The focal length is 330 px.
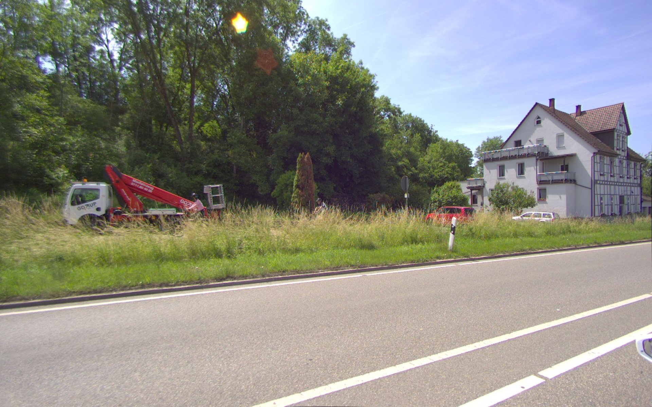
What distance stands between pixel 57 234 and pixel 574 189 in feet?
149

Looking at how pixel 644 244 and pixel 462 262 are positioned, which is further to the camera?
pixel 644 244

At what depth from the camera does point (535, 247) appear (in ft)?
37.6

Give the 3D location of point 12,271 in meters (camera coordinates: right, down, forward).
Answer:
(-5.70, 1.13, 6.03)

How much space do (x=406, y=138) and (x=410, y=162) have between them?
12334mm

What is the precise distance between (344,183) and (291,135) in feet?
33.1

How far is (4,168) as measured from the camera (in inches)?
836

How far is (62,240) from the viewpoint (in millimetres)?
7441

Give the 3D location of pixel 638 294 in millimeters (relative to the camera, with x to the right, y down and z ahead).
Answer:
(5397, 1491, 5821)

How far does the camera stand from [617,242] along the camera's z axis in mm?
14004

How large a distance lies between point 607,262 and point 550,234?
18.0 ft

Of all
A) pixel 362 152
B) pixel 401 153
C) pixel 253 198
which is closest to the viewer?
pixel 253 198

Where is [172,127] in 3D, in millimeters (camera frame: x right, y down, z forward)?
(-18288, -8879, 39134)

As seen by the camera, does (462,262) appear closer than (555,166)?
Yes

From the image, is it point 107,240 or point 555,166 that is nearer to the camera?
point 107,240

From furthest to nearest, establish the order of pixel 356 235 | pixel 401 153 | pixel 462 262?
pixel 401 153 → pixel 356 235 → pixel 462 262

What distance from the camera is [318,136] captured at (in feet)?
103

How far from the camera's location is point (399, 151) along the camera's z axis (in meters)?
59.6

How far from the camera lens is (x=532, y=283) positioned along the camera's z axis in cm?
660

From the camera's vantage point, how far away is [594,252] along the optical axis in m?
10.9

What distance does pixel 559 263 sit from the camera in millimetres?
8847

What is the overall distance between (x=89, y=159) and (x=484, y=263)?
80.6 ft

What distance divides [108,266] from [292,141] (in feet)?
83.7
